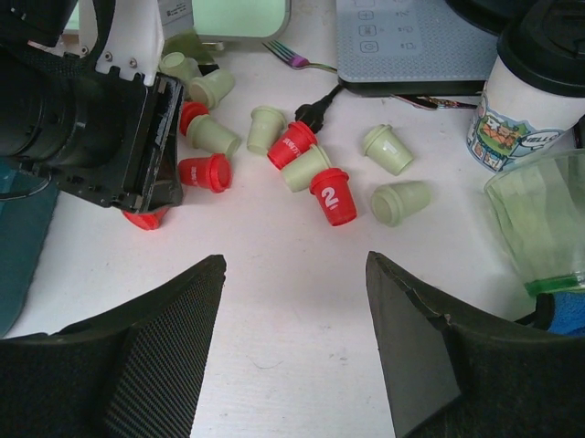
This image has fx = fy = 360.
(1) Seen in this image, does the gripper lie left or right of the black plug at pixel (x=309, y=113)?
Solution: left
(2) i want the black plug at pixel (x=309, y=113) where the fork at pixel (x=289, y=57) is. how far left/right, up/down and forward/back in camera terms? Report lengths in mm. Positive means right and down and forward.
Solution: (-21, -87, 67)
